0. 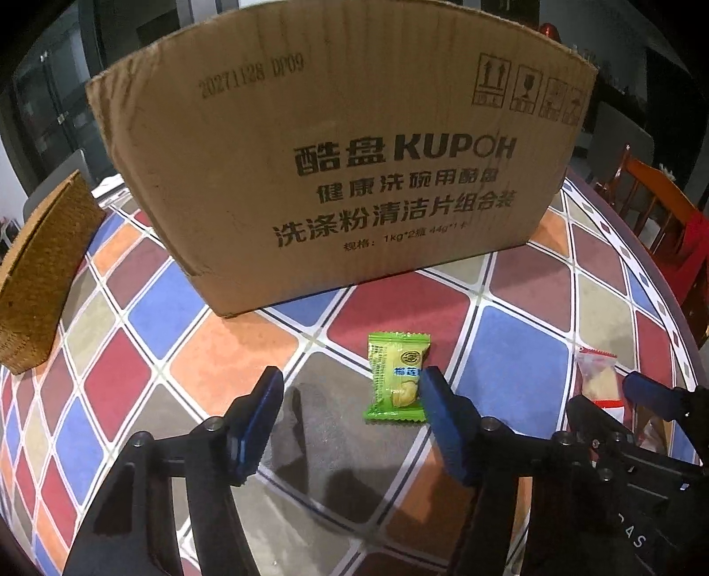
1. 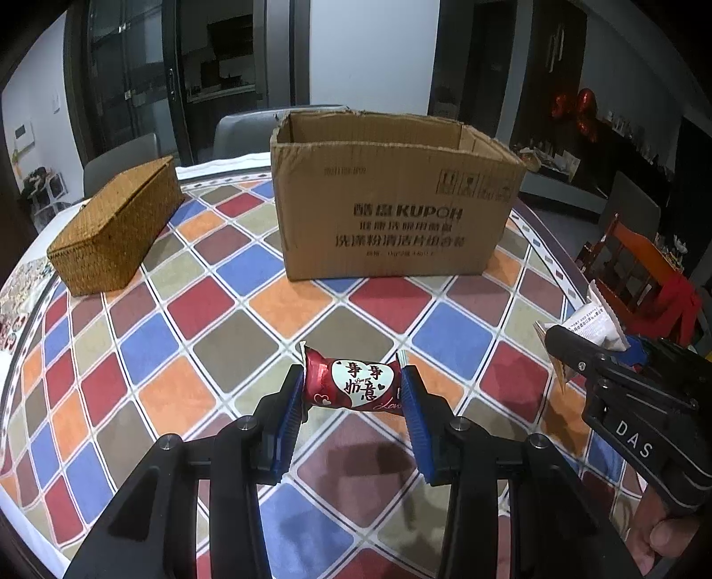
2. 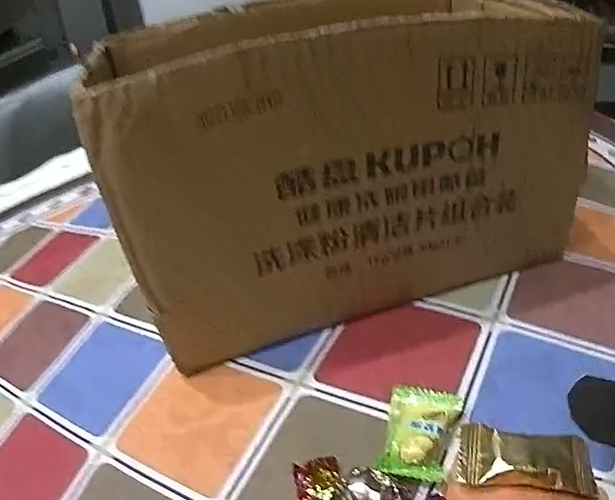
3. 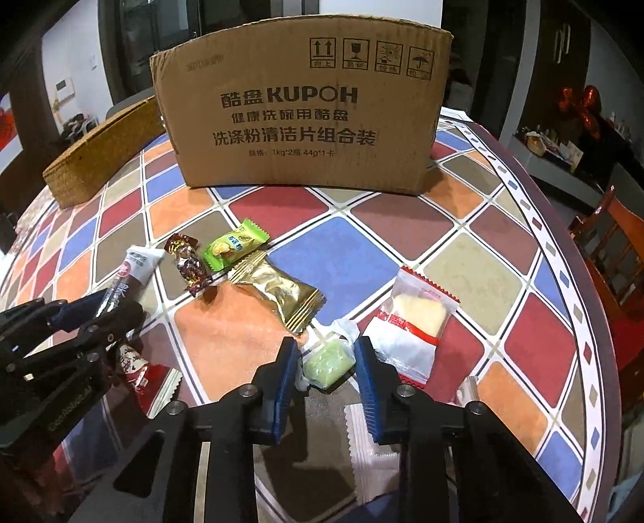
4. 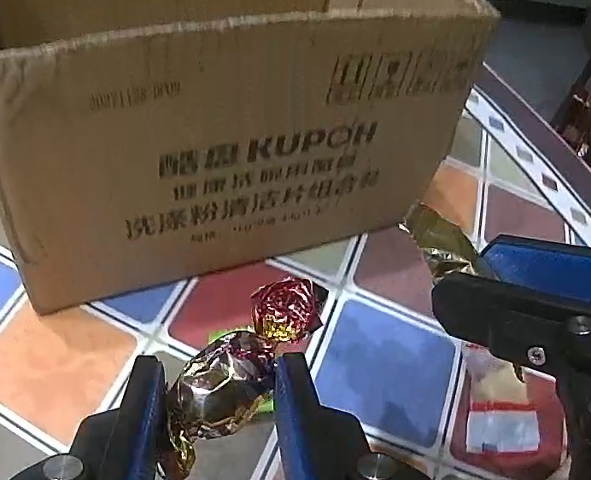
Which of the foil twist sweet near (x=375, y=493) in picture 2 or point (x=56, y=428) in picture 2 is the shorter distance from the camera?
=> The closer one is the foil twist sweet near (x=375, y=493) in picture 2.
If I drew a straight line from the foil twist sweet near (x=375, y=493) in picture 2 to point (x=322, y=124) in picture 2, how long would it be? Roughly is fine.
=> The distance is about 5in.
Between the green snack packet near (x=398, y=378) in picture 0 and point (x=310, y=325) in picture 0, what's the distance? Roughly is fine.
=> Straight line: 2in.
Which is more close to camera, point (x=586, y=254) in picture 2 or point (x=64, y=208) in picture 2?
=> Should be point (x=586, y=254) in picture 2.
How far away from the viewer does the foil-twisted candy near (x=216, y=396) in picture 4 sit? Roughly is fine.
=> That's 4in.
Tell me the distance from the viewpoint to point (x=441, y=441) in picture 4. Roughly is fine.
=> The depth is 9in.
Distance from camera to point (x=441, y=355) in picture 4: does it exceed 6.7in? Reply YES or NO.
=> YES
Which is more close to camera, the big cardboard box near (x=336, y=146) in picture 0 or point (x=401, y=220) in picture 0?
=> The big cardboard box near (x=336, y=146) in picture 0 is closest.
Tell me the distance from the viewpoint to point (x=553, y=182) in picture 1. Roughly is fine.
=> The depth is 67in.
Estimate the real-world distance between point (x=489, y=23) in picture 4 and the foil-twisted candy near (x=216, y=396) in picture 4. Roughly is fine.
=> 8in or so.
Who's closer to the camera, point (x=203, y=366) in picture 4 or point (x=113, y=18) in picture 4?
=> Going with point (x=203, y=366) in picture 4.
